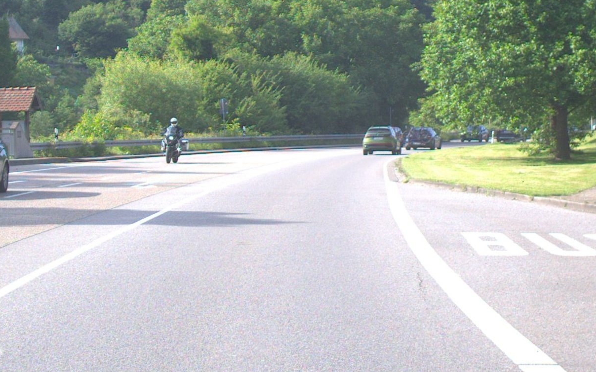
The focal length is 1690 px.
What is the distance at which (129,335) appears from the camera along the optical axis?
12.1m

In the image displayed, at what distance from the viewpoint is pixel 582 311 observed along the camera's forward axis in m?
14.1

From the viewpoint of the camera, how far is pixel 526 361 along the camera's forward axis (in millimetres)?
11169

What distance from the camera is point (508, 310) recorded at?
14.1 meters

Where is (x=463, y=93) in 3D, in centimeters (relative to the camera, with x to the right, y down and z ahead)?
(624, -345, 6386)

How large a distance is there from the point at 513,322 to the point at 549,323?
11.1 inches

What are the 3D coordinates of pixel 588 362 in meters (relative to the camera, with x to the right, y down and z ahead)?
(1.89, 1.14, 11.13)

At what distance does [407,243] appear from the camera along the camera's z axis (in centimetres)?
2172

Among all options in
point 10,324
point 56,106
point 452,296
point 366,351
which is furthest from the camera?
point 56,106

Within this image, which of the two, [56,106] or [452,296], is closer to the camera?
[452,296]

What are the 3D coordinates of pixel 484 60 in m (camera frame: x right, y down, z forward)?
(6.80, -4.54, 61.91)

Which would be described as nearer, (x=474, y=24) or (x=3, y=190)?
(x=3, y=190)

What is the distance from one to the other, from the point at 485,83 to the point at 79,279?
152ft

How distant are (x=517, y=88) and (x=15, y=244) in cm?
4172

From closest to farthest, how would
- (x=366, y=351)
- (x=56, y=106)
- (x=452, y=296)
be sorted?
(x=366, y=351)
(x=452, y=296)
(x=56, y=106)

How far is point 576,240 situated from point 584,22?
4041 centimetres

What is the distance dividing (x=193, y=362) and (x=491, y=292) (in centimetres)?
542

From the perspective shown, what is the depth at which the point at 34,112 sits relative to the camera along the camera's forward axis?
69723 mm

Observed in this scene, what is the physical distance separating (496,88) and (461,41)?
5.50 m

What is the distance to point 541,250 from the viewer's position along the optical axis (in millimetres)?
20916

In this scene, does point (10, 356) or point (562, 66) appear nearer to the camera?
point (10, 356)

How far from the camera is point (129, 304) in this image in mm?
14355

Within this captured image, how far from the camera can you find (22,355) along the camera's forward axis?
11.1 m
